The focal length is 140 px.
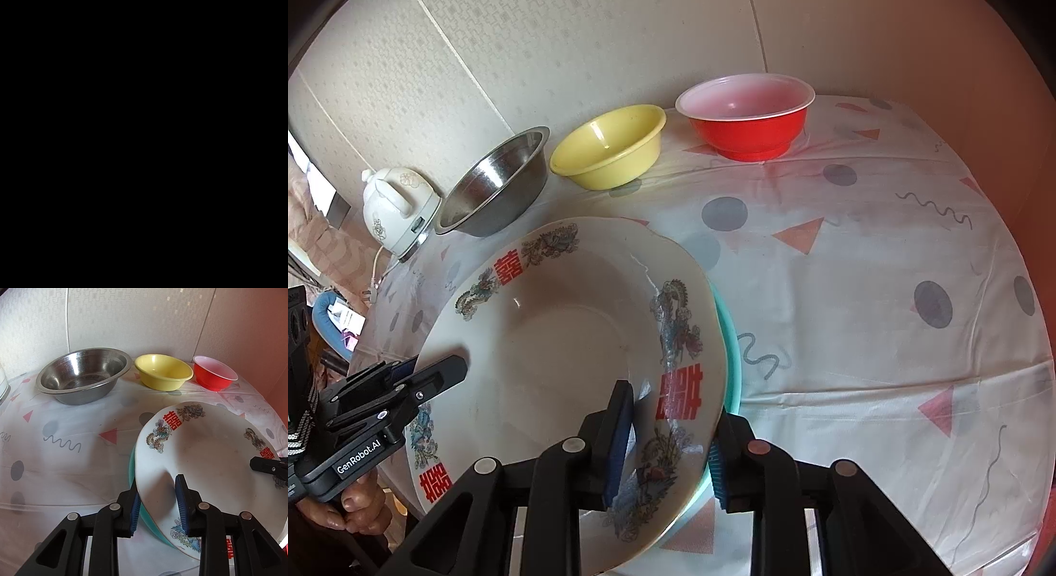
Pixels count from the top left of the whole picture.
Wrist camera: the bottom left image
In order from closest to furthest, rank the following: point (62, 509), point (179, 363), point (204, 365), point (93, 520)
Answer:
point (93, 520)
point (62, 509)
point (179, 363)
point (204, 365)

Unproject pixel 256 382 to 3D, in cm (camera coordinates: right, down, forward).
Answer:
(61.2, -29.1, 57.4)

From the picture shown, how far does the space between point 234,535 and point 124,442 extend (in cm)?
15.8

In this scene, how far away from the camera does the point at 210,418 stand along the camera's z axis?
17.9 centimetres

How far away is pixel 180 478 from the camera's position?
108mm

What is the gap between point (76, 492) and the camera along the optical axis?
137mm

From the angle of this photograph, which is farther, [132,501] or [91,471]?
[91,471]

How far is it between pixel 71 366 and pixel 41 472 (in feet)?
0.722

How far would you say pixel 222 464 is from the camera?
16.0 cm

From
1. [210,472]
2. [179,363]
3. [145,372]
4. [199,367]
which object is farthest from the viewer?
[179,363]

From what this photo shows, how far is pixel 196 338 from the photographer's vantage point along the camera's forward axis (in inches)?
14.52

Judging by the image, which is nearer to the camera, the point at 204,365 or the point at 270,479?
the point at 270,479

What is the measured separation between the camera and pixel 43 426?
0.186 m

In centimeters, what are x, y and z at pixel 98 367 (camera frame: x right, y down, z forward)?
(-10.2, -14.1, 27.8)

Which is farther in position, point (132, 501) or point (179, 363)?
point (179, 363)

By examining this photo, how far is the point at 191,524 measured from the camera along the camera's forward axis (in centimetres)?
6.3

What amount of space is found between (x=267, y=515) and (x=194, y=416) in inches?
6.44

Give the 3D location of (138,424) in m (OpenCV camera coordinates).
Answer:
(-0.008, -0.011, 0.205)

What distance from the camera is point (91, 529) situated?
2.48 inches

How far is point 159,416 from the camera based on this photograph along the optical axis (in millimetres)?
156

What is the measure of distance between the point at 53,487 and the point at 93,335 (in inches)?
14.24

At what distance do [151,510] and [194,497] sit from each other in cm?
3.3

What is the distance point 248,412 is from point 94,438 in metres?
0.325
